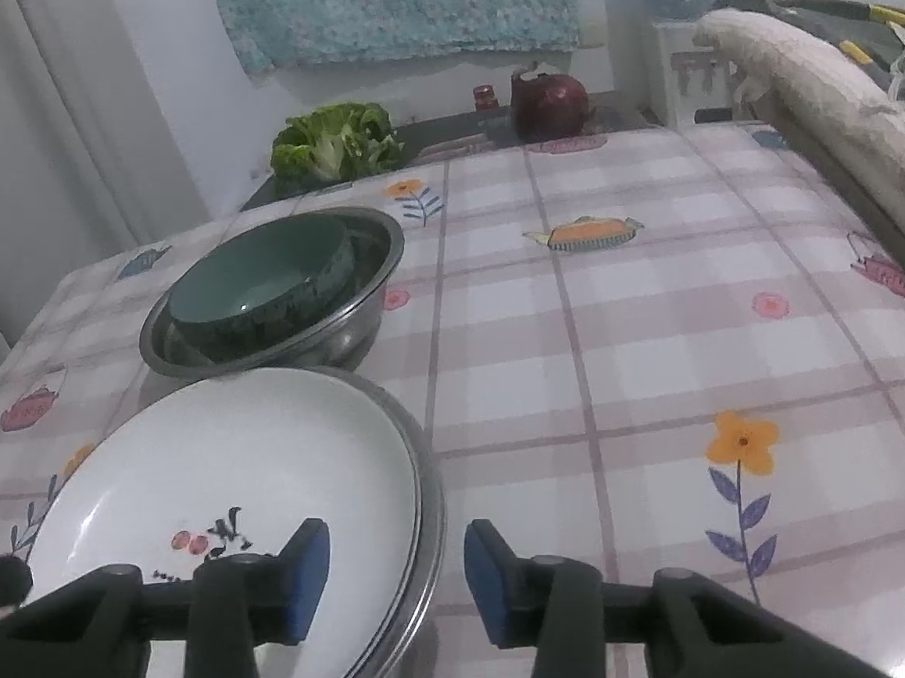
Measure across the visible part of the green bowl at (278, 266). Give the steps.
Real size ≈ 10.7 cm
Edge pixels: (178, 328), (351, 242)
Apparent size = sqrt((351 - 178)^2 + (328 - 242)^2) = 193 px
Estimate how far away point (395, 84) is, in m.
1.92
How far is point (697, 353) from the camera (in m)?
0.26
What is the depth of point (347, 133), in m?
0.68
